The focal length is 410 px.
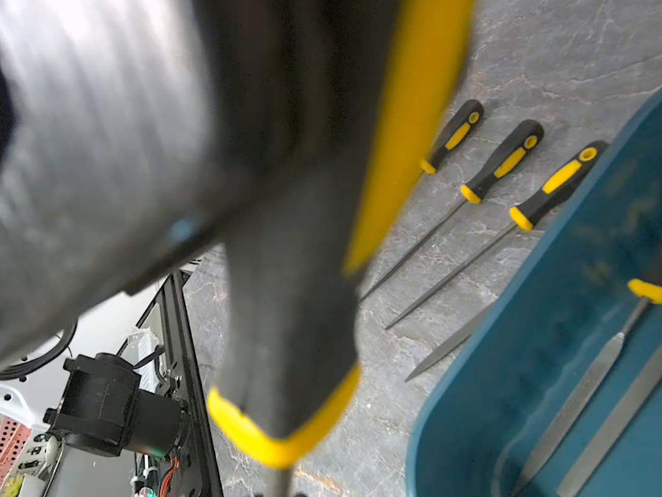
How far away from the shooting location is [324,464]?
31.0 centimetres

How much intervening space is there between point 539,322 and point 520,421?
52 millimetres

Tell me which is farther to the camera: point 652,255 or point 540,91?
point 540,91

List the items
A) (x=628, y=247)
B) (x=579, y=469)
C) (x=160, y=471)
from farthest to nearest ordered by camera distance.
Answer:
(x=160, y=471) → (x=628, y=247) → (x=579, y=469)

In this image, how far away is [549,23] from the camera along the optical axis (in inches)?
14.48

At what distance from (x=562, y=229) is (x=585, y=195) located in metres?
0.017

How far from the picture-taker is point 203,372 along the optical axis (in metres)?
0.491

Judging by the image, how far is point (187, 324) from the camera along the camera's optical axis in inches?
22.74

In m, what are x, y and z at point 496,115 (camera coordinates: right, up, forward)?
(0.127, 0.097, 0.360)

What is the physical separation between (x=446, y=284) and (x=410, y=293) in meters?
0.029

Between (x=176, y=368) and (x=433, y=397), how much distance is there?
0.417m

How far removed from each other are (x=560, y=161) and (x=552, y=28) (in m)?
0.122

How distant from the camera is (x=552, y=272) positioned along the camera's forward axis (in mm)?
216

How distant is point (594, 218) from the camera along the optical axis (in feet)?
0.706

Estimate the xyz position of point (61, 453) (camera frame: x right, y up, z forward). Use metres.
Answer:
(-0.522, -0.369, 0.705)

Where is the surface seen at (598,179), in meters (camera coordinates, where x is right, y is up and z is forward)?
(0.118, 0.028, 0.208)

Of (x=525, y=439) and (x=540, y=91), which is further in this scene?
(x=540, y=91)

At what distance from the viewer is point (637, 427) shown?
20.6 cm

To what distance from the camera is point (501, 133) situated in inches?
13.72

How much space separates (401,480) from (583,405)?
4.46 inches

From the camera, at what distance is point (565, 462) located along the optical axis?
0.707ft

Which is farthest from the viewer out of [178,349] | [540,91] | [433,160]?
[178,349]
